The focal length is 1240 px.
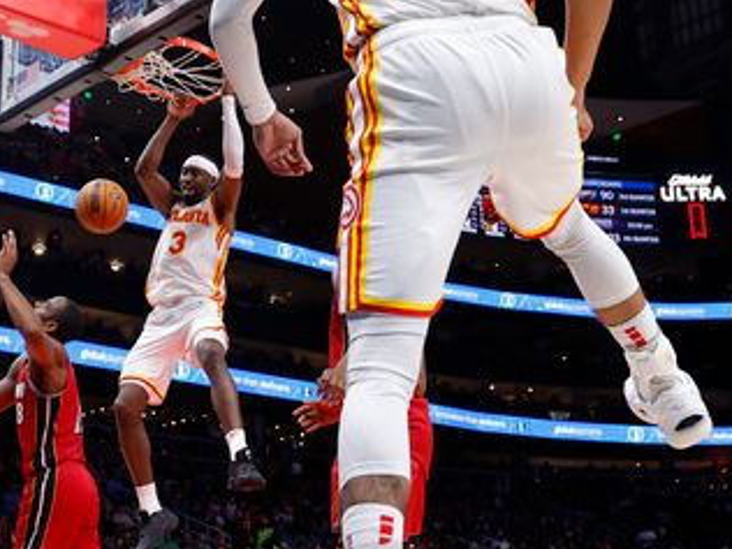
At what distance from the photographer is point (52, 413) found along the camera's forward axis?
202 inches

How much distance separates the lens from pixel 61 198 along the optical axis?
932 inches

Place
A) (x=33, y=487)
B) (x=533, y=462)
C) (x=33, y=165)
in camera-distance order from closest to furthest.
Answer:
1. (x=33, y=487)
2. (x=33, y=165)
3. (x=533, y=462)

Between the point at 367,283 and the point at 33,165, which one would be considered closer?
the point at 367,283

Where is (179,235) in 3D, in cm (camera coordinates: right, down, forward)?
(-89, -19, 583)

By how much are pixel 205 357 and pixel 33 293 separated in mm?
17695

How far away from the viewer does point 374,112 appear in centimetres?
223

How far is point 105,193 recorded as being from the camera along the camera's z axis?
5376 millimetres

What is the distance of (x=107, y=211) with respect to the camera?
534 cm

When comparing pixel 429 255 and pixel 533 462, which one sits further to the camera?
pixel 533 462

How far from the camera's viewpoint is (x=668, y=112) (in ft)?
104

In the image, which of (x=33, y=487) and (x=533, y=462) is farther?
(x=533, y=462)

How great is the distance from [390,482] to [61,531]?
3.25 metres

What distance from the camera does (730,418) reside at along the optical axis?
106 feet

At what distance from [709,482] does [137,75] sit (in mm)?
24965

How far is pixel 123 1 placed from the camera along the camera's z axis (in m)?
8.60

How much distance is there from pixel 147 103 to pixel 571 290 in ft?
38.5

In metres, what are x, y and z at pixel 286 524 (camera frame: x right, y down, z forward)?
(-1.43, 4.43, 21.83)

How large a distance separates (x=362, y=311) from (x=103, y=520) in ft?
57.1

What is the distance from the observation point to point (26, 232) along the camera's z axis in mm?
25511

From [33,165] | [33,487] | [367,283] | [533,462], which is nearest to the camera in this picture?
[367,283]

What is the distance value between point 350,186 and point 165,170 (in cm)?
2774

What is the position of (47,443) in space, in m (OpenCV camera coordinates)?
(-1.33, 0.71, 5.10)
